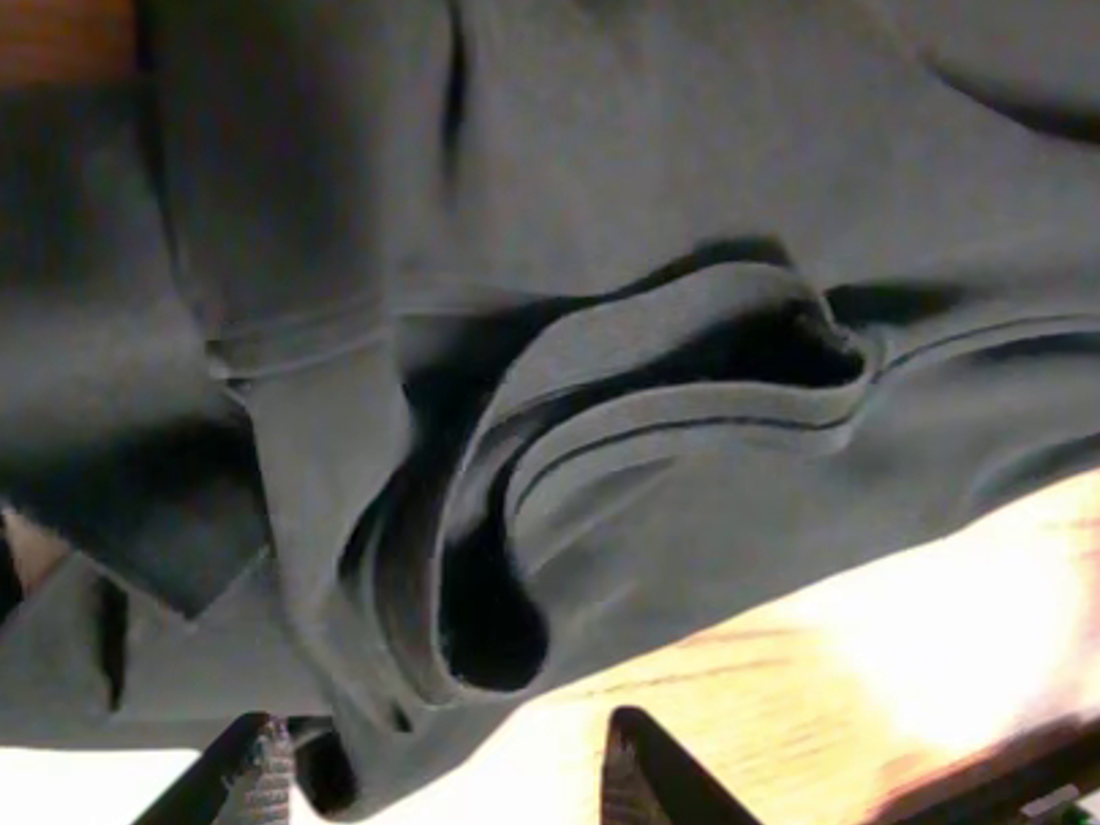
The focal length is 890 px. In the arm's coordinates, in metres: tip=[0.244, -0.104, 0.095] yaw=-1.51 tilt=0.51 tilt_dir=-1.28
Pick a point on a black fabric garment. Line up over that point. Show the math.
Black fabric garment: pixel (573, 279)
Spot straight below the gripper: (205, 489)
Offset right in the image: about 0.087 m
Offset up in the image: about 0.032 m
Image right, in the arm's axes = (cos(yaw), sin(yaw)) = (cos(-1.51), sin(-1.51)) = (0.061, -0.998)
Image up, in the arm's axes = (-sin(yaw), cos(yaw)) = (0.998, 0.061)
Move = offset right * image right + offset up * image up = 0.087 * (0.061, -0.998) + 0.032 * (0.998, 0.061) = (0.037, -0.085) m
New position = tip + move = (0.244, -0.104) + (0.037, -0.085) = (0.281, -0.189) m
Length of the move = sqrt(0.037^2 + (-0.085)^2) = 0.093 m
Already lined up (within 0.02 m)? 0.093 >= 0.02, so no
